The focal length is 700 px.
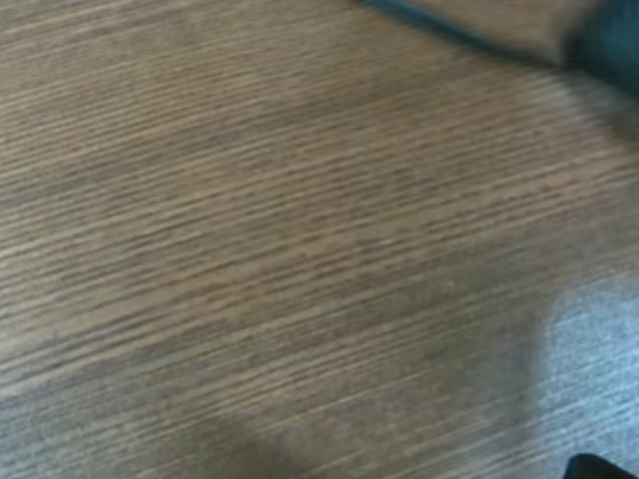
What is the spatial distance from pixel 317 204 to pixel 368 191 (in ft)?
0.056

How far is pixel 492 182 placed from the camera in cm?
22.9

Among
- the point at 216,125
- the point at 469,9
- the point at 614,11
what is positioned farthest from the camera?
the point at 469,9

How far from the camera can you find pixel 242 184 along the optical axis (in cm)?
21.0

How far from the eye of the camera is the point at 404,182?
0.222m

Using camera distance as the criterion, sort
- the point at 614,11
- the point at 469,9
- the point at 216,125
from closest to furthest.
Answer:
the point at 614,11 < the point at 216,125 < the point at 469,9

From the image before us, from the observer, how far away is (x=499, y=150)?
0.233 m

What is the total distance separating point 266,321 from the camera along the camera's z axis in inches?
7.81

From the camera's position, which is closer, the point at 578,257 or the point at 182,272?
the point at 182,272

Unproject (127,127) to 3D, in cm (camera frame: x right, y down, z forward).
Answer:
(-5.9, -3.4, 20.7)

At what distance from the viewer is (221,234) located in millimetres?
204

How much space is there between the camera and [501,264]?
0.220 meters

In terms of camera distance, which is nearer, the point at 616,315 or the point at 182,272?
the point at 182,272

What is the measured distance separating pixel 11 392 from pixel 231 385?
5.9cm

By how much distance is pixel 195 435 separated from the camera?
185 mm

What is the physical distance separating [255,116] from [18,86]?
74 mm

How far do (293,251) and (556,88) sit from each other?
0.110 meters

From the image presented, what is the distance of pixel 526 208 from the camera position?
0.750 ft

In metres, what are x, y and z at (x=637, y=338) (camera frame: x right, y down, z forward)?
(0.096, 0.030, 0.223)

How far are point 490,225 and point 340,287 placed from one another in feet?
0.174

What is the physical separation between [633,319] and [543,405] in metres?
0.042

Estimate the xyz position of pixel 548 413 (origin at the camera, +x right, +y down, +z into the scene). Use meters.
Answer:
(0.065, 0.050, 0.209)
